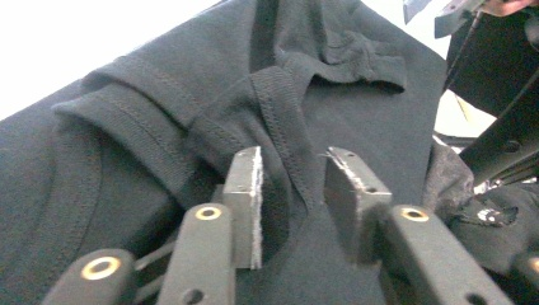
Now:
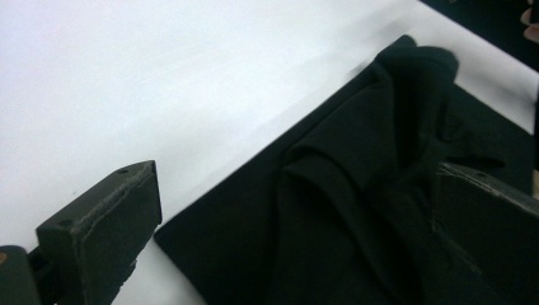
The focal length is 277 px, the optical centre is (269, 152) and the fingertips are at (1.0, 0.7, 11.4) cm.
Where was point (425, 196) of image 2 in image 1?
[262, 125]
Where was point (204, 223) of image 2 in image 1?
out of view
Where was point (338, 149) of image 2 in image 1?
[149, 73]
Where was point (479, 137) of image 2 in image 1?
[372, 56]
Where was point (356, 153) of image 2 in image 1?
[179, 77]
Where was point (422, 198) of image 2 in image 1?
[258, 128]
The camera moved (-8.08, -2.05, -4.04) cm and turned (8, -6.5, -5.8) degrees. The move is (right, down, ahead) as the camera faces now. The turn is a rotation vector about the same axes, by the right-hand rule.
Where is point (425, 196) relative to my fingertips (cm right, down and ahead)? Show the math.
Match in image 1: (262, 125)
Lens distortion: small
Corrected for the turn = (262, 125) rotated by (-8, 6.5, 5.8) degrees = (294, 165)
Disparity in x = 294 - 425 = -131 px
Pixels from centre = 294 - 269 = 25 px
Depth = (focal length * move right - pixels from centre * move ahead) / disparity = (277 * (-8.08) - 25 * (-4.04)) / (-131) = (-2238.16 - (-101)) / (-131) = -2137.16 / (-131) = 16.3 cm
Right of the camera = (x - centre x) * depth / focal length = (425 - 269) * 16.3 / 277 = 9.2 cm
Down from the camera = (y - centre y) * depth / focal length = (196 - 152) * 16.3 / 277 = 2.6 cm
From the fingertips = (right, down, depth) - fingertips = (9.2, 2.6, 16.3) - (1.0, 0.7, 11.4) = (8.2, 1.9, 4.9) cm
Between the fingers? no
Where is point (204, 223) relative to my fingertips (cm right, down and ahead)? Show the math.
Match in image 1: out of view, so can't triangulate
Depth by eye: about 15.3 cm
Right of the camera = (x - centre x) * depth / focal length = (204 - 269) * 15.3 / 277 = -3.6 cm
Down from the camera = (y - centre y) * depth / focal length = (223 - 152) * 15.3 / 277 = 3.9 cm
From the fingertips = (right, down, depth) - fingertips = (-3.6, 3.9, 15.3) - (1.0, 0.7, 11.4) = (-4.6, 3.2, 3.9) cm
Between the fingers? no
